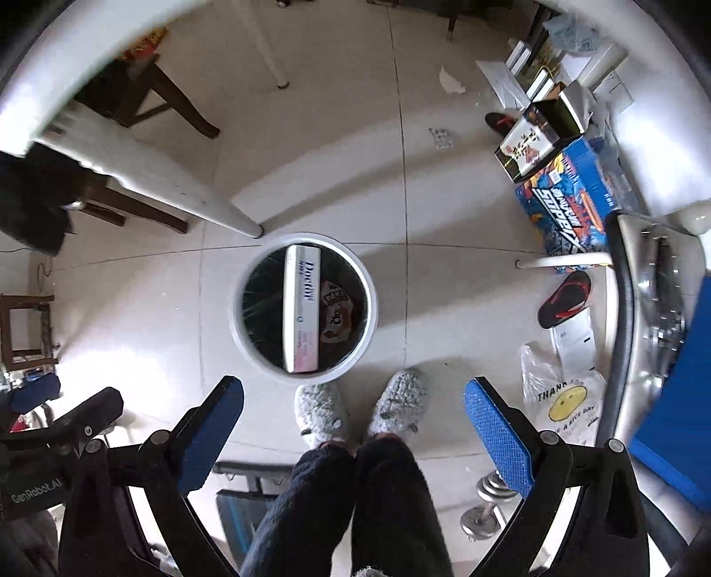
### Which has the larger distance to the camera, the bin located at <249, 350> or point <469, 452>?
point <469, 452>

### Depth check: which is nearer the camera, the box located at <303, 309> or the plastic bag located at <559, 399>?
box

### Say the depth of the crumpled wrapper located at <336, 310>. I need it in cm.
64.5

